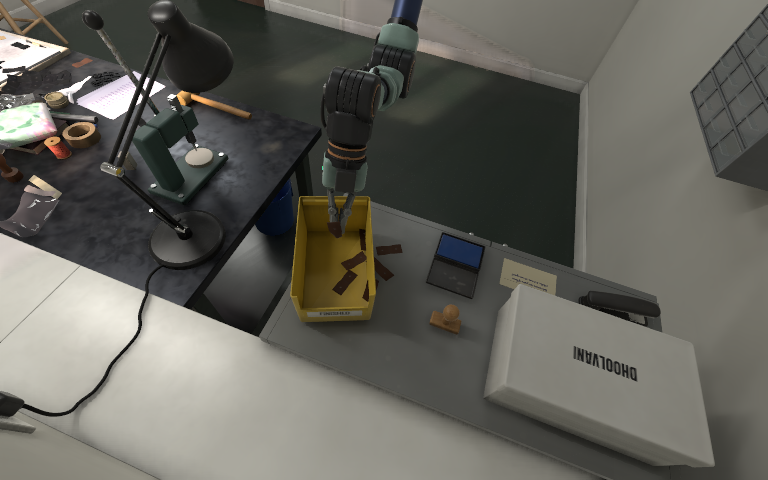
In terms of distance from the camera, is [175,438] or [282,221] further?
[282,221]

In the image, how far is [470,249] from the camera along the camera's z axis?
2.715ft

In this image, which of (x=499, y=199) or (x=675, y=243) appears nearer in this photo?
(x=675, y=243)

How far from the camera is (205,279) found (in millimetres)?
796

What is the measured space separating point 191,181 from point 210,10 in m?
3.023

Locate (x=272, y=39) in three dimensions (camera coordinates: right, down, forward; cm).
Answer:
(-92.7, -166.7, 287.9)

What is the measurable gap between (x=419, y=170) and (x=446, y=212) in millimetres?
352

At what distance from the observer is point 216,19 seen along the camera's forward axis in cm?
298.9

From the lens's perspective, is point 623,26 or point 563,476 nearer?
point 563,476

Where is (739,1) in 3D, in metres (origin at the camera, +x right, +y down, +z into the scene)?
(1.283, -0.860, 1.249)

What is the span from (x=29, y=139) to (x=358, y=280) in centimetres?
98.9

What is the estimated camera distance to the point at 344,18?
2.992m

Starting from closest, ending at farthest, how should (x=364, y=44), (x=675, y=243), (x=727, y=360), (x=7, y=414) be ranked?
(x=7, y=414) → (x=727, y=360) → (x=675, y=243) → (x=364, y=44)

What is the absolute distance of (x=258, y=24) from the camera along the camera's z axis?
3.002m

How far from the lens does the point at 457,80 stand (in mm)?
2765

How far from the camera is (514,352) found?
58.4cm

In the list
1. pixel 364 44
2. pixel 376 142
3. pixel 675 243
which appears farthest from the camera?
pixel 364 44

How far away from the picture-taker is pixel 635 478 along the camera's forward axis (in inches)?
23.54

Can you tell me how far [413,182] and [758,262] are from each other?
149.0 centimetres

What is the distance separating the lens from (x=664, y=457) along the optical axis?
22.09 inches

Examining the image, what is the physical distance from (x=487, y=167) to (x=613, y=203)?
29.88 inches

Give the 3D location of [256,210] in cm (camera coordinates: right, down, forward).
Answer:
(-33.8, -7.8, 91.9)

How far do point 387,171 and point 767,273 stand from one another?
5.392ft
